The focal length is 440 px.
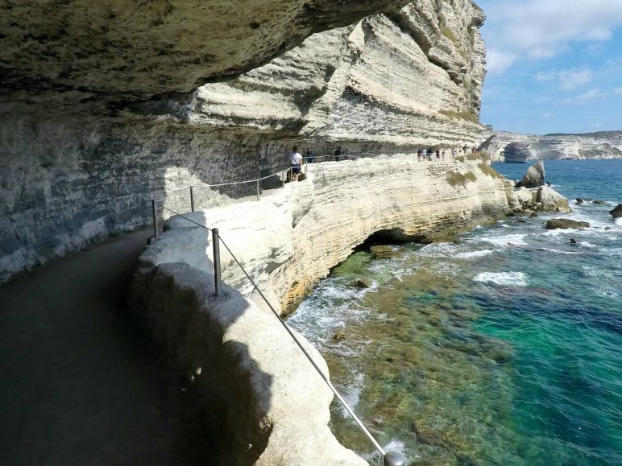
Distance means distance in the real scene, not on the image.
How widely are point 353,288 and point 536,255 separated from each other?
12.8 metres

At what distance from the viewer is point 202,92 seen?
1389 centimetres

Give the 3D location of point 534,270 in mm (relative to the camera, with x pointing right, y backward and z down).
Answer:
(11116, -21750, 1896)

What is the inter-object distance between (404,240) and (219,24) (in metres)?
23.4

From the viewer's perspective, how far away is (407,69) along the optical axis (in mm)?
30780

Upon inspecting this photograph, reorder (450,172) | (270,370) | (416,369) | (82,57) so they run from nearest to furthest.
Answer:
(270,370), (82,57), (416,369), (450,172)

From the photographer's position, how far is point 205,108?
1425 centimetres

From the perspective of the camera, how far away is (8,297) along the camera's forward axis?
7.76m

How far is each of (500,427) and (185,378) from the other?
741cm

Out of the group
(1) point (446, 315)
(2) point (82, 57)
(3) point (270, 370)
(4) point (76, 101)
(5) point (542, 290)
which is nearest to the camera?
(3) point (270, 370)

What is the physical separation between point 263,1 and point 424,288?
15346 millimetres

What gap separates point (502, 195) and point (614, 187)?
50401 millimetres

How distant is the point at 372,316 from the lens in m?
15.2

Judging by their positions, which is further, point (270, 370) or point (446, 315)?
point (446, 315)

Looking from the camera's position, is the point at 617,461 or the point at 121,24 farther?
the point at 617,461

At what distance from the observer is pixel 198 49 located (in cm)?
592

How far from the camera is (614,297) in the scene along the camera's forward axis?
18.1 meters

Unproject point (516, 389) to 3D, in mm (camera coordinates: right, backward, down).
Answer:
(5209, -10982, 3981)

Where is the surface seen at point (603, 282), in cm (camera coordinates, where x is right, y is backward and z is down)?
(1334, -1997, 229)

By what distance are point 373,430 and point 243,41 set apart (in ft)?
25.8

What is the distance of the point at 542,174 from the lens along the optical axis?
53.0 m

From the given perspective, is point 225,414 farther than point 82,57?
No

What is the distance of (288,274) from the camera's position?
49.0 ft
